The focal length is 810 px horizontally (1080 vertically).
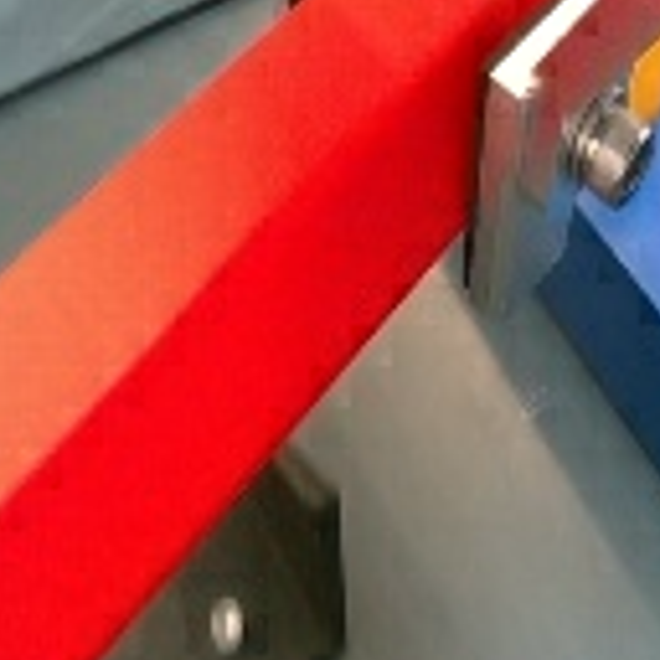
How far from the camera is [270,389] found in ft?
0.411

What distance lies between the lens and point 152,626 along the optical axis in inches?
10.48

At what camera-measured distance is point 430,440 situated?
0.304 metres

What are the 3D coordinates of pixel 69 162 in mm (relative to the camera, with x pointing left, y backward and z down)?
(122, -387, -59)

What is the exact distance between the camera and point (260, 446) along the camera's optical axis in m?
0.128

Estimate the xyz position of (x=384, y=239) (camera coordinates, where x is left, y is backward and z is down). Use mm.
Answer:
(-9, -130, -11)

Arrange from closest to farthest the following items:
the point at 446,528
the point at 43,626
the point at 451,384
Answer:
the point at 43,626 → the point at 446,528 → the point at 451,384

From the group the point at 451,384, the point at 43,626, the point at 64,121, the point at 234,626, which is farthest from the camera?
the point at 64,121

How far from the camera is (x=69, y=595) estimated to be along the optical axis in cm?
11.1

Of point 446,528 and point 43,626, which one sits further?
point 446,528

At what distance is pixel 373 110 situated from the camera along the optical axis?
0.383 ft

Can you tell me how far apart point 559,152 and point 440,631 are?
17.0cm

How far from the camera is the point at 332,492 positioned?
21.1cm

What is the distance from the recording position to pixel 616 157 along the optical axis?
4.79 inches

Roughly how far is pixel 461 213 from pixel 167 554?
0.065m

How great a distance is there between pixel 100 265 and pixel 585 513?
220 mm

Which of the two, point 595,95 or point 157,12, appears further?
point 157,12

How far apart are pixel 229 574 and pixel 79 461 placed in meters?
0.175

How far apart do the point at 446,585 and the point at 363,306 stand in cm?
16.2

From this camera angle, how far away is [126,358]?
0.105 metres

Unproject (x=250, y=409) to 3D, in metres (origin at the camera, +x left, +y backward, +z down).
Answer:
(0.012, -0.123, 0.009)

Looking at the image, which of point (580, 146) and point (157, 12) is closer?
point (580, 146)

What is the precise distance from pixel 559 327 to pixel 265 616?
14.7cm
